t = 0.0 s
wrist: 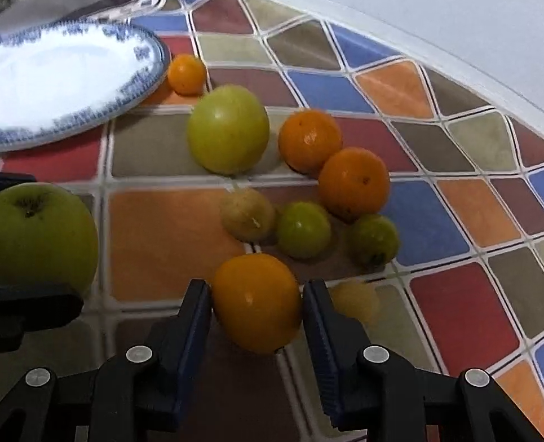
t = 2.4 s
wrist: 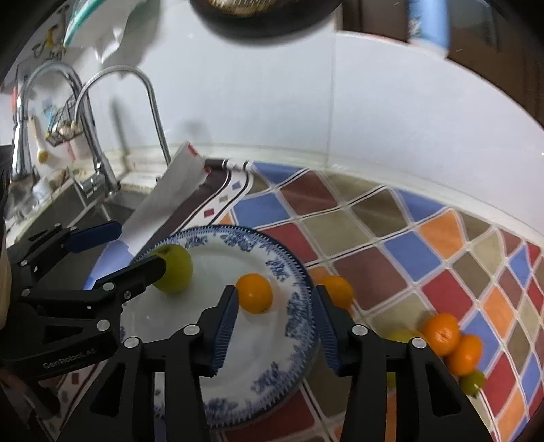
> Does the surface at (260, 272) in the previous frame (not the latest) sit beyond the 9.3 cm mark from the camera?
yes
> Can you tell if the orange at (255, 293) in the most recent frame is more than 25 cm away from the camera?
no
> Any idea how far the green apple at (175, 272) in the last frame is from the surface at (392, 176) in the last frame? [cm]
30.6 cm
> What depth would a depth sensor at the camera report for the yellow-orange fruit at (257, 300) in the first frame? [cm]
11.5 cm
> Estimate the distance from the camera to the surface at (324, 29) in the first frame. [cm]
32.9 cm
